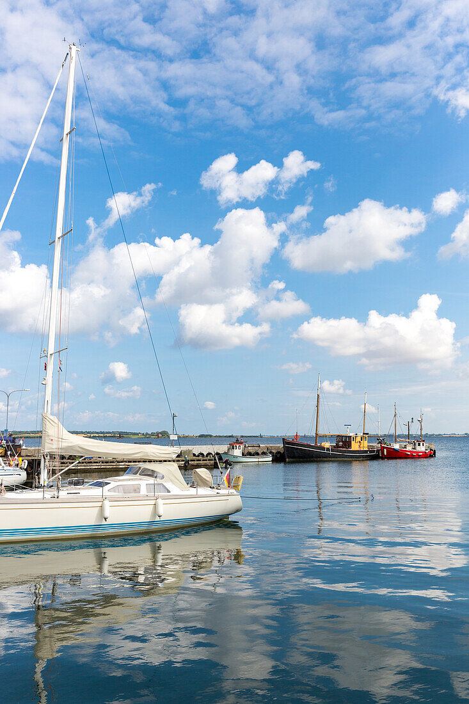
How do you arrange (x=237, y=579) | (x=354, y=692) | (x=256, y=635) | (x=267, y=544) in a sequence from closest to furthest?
1. (x=354, y=692)
2. (x=256, y=635)
3. (x=237, y=579)
4. (x=267, y=544)

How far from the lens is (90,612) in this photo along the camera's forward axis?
1233 cm

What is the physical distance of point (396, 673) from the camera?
364 inches

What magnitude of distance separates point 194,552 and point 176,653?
961 cm

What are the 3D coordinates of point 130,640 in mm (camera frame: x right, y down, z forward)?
(-2210, 6121, 10625)

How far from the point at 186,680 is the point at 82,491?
12907 millimetres

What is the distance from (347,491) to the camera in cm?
4216

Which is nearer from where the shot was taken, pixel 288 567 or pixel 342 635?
pixel 342 635

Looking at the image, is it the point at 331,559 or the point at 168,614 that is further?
the point at 331,559

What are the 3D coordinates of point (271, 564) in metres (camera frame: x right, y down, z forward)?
(1.30, 7.45, 17.61)

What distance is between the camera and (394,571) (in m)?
16.5

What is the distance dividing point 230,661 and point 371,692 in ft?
8.81

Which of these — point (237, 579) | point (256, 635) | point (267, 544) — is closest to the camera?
point (256, 635)

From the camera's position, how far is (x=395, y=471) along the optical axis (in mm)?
69375

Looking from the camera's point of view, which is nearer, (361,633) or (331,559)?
(361,633)

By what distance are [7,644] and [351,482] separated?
4558 cm

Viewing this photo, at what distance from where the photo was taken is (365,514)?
29344 mm

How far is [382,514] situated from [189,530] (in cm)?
1275

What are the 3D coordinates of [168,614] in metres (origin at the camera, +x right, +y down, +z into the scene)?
(-1.61, 6.42, 12.26)

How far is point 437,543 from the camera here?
69.4 ft

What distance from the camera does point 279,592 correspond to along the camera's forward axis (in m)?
14.1

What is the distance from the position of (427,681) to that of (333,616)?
3.41 metres

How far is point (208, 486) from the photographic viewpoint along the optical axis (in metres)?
25.4
